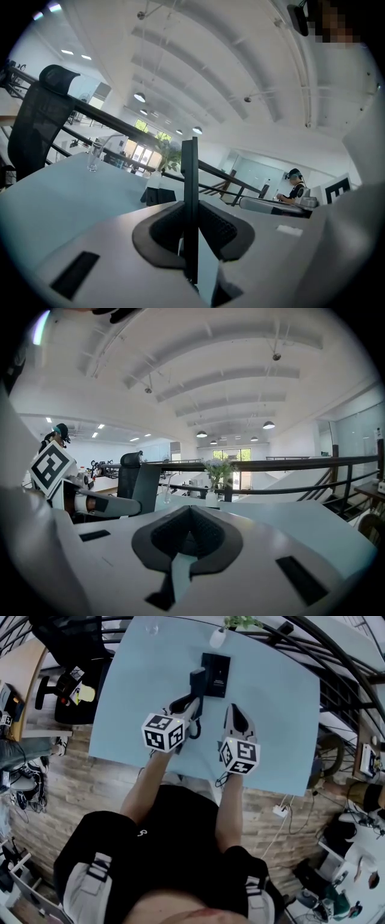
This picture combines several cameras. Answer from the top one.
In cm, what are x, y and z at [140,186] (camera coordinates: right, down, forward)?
(-28.0, 17.4, 44.3)

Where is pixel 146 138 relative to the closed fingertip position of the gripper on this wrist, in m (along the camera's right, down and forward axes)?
(-0.321, -0.161, 0.466)

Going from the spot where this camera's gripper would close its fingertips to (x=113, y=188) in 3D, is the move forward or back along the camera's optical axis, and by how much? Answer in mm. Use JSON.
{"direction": "forward", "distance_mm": 191}

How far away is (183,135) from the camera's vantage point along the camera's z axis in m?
7.521

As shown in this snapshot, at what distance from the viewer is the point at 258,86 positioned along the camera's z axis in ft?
6.006

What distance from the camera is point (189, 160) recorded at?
0.358ft

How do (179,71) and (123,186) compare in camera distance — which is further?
(179,71)

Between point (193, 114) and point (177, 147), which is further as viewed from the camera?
point (193, 114)

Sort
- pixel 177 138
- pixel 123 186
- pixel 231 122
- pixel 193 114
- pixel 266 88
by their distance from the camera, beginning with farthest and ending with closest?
pixel 177 138, pixel 193 114, pixel 231 122, pixel 266 88, pixel 123 186

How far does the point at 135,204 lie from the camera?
0.952 feet

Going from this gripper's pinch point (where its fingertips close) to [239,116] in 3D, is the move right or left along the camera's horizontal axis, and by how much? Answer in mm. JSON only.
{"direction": "right", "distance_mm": 2164}

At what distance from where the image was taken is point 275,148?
7.698 feet

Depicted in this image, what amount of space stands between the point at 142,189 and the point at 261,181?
16.695 ft

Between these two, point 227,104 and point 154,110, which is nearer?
point 227,104

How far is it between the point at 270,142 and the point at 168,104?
5.861 meters

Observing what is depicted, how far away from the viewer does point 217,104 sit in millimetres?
3804

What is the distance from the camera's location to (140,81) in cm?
386.1

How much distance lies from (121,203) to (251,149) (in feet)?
12.336

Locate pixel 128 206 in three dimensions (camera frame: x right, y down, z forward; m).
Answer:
(-0.232, 0.190, 0.262)

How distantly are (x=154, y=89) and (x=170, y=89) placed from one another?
1038mm

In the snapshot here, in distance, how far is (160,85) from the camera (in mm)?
3929

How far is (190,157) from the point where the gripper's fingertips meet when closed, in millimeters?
51

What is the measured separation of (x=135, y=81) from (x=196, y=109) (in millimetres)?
4091

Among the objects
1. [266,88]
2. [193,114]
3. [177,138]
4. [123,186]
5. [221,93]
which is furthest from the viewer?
[177,138]

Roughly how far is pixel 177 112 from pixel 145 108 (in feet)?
7.727

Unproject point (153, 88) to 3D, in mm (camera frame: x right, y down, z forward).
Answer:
(-2177, -3733, 4215)

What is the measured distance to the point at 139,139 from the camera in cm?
56.7
